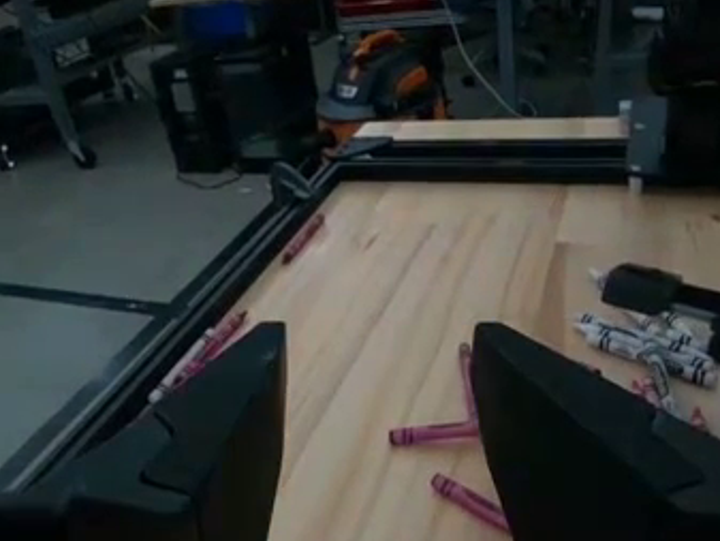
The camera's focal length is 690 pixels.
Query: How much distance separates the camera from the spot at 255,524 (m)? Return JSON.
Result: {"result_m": 0.083}
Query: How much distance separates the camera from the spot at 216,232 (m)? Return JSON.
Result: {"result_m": 2.686}
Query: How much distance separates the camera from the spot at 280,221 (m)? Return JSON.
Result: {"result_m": 0.685}
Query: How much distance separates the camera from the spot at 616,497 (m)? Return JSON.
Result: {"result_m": 0.069}
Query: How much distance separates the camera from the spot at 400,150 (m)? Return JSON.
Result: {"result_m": 0.794}
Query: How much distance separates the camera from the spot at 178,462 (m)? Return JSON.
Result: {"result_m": 0.063}
